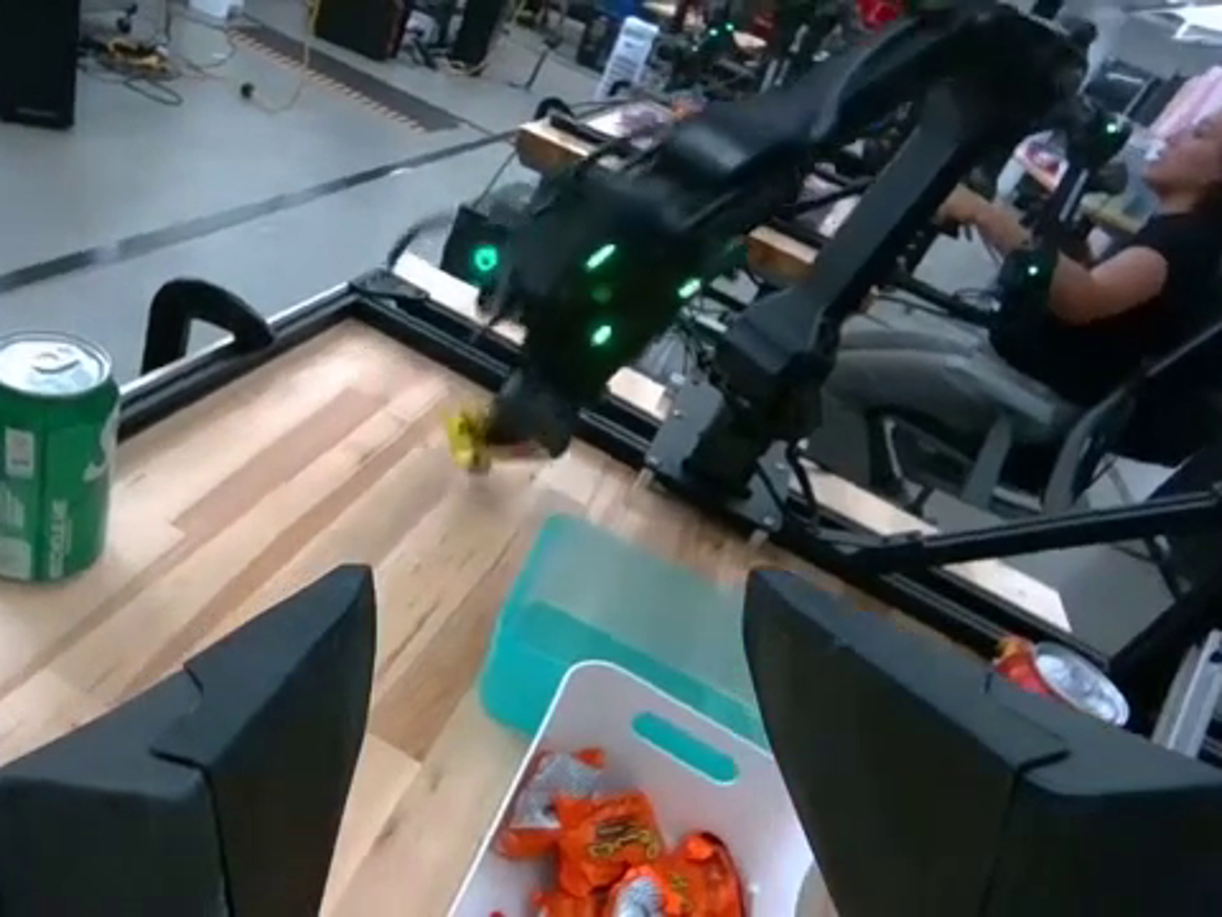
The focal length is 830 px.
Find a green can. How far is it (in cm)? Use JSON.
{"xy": [44, 396], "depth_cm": 36.3}
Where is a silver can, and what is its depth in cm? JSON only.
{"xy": [1067, 673], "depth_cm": 46.8}
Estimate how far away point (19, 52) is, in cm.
289.0
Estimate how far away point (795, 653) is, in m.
0.091
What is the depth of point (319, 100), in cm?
439.1
